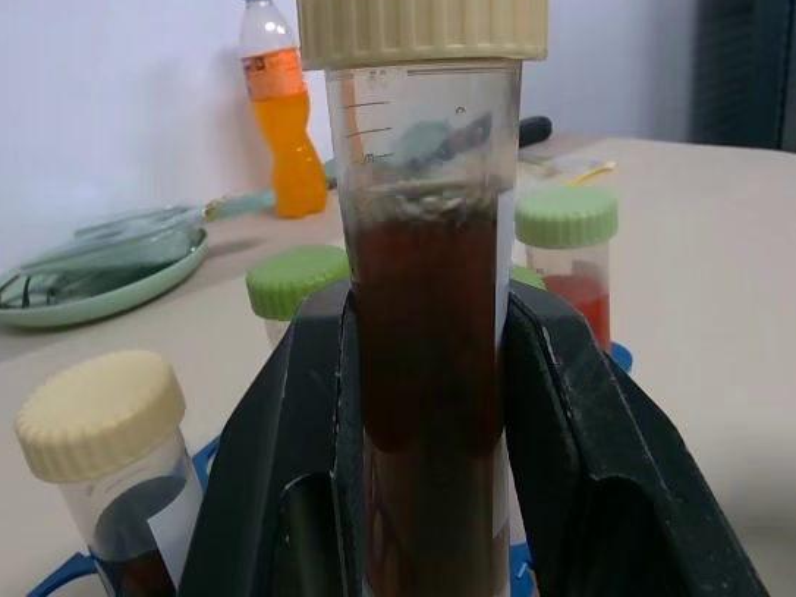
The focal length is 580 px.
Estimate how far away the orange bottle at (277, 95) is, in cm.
59.0
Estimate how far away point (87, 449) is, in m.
0.122
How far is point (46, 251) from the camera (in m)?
0.588
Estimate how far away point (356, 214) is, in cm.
8.0
